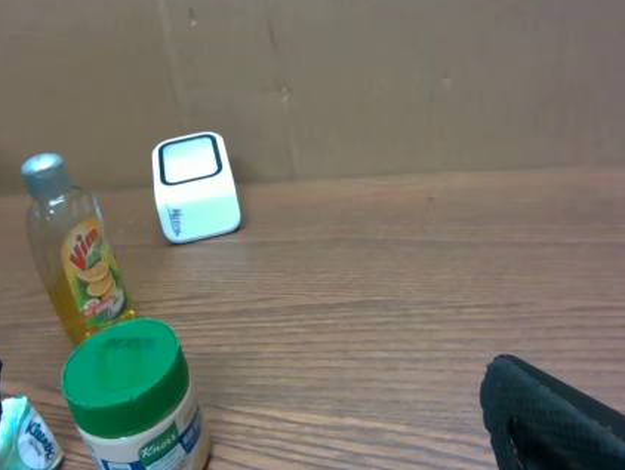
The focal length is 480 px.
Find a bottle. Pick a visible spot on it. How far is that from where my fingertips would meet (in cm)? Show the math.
Where the fingertips would meet: pixel (252, 377), depth: about 9.5 cm
Bottle: pixel (74, 257), depth: about 36.9 cm
Forward = object depth - fingertip depth = 36.9 - 9.5 = 27.4 cm
Right of the fingertips: about -13.7 cm
Down from the fingertips: about 0.9 cm
Distance = sqrt(forward^2 + right^2 + down^2) = sqrt(27.4^2 + (-13.7)^2 + 0.9^2) = 30.6 cm
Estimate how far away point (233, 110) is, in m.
0.637
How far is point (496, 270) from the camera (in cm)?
40.5
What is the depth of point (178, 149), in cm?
58.3
